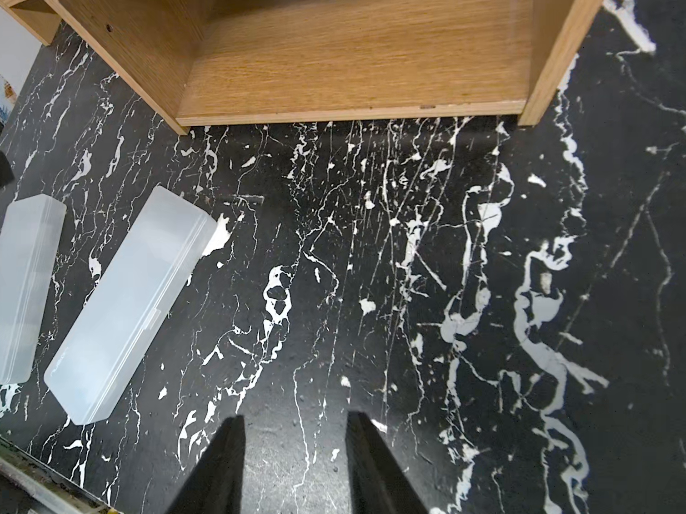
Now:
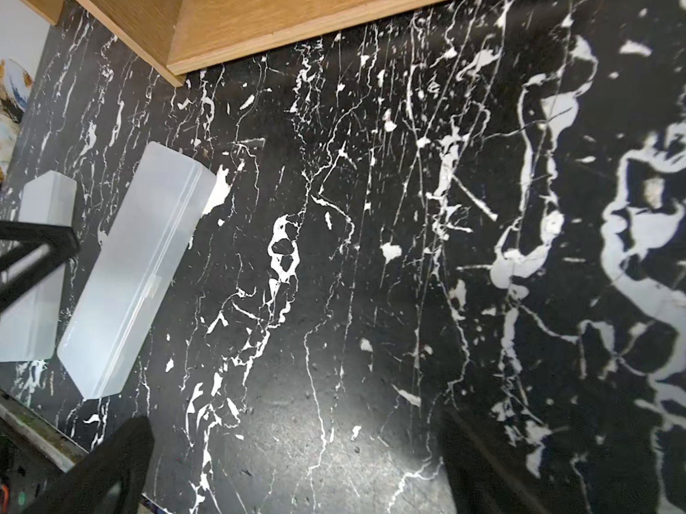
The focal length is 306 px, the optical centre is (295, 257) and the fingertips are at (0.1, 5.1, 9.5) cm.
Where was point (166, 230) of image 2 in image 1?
[171, 269]
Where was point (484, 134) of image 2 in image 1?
[439, 223]
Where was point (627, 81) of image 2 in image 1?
[531, 202]
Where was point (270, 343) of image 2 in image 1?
[262, 376]
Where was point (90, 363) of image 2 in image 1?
[83, 389]
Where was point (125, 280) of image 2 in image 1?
[125, 311]
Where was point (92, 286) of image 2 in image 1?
[87, 313]
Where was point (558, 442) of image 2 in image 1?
[483, 460]
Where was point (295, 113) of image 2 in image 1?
[291, 179]
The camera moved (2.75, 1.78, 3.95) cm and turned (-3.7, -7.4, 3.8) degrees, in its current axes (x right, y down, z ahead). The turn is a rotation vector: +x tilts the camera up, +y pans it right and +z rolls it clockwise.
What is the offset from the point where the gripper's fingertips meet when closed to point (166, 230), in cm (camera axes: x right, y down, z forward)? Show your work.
In image 1: (171, 269)
Lens distortion: small
Without the rotation = (171, 269) rotated by (3.7, 7.4, -3.8) degrees = (215, 256)
Parallax in x = 215 - 166 = 49 px
Pixels from centre = 215 - 295 = -80 px
Depth = (focal length * move right - pixels from centre * move ahead) / parallax = (306 * 2.75 - (-80) * 3.95) / 49 = (841.5 - (-316)) / 49 = 1157.5 / 49 = 23.6 cm
Right of the camera: about -9.9 cm
Down from the camera: about -1.9 cm
Offset = (right, down, depth) - fingertips = (-9.9, -1.9, 23.6) - (0.1, 5.1, 9.5) = (-10.0, -7.0, 14.1) cm
Between the fingers? no
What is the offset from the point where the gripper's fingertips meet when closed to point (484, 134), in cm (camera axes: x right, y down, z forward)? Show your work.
In image 1: (439, 223)
Lens distortion: small, but non-square pixels can throw off triangulation
Estimated depth: about 16.7 cm
Right of the camera: about 10.4 cm
Down from the camera: about -6.3 cm
Offset = (right, down, depth) - fingertips = (10.4, -6.3, 16.7) - (0.1, 5.1, 9.5) = (10.3, -11.4, 7.2) cm
Between the fingers? no
